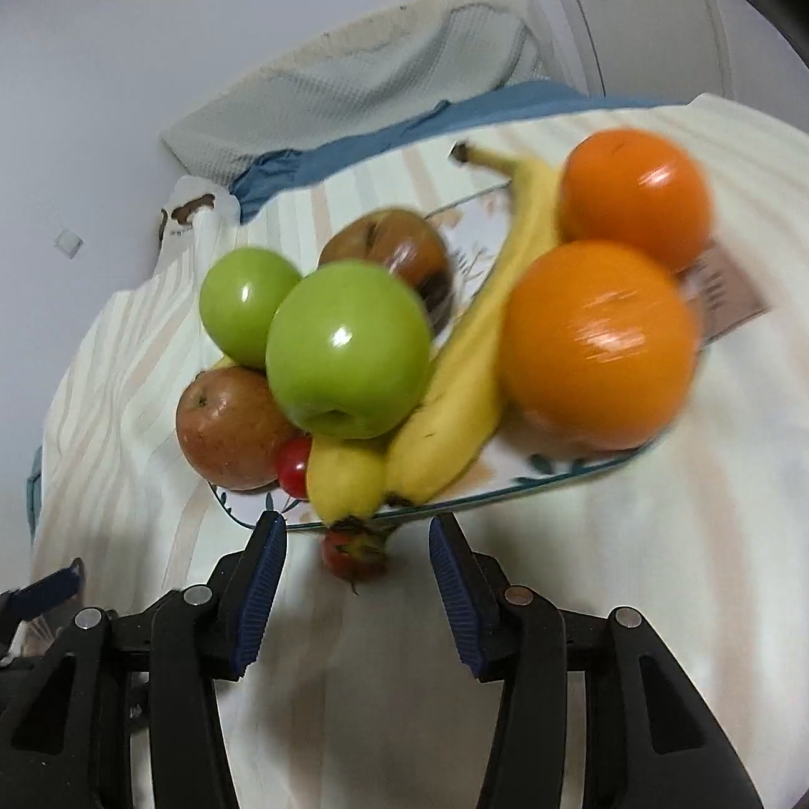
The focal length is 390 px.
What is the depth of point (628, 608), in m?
0.06
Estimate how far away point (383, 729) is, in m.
0.10
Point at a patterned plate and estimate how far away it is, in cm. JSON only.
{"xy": [546, 482], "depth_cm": 10.9}
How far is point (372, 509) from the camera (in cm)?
12.8
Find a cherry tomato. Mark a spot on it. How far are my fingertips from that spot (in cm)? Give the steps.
Where the fingertips would meet: at (358, 524), depth ≈ 12.9 cm
Cherry tomato: at (295, 467), depth ≈ 15.5 cm
Forward = object depth - fingertip depth = 15.5 - 12.9 = 2.6 cm
Right of the fingertips ≈ -2.5 cm
Down from the fingertips ≈ -1.6 cm
Straight-line distance = √(forward² + right² + down²) = √(2.6² + (-2.5)² + (-1.6)²) = 3.9 cm
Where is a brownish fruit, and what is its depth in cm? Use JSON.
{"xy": [396, 255], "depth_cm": 14.3}
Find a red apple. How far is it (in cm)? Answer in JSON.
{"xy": [231, 427], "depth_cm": 15.3}
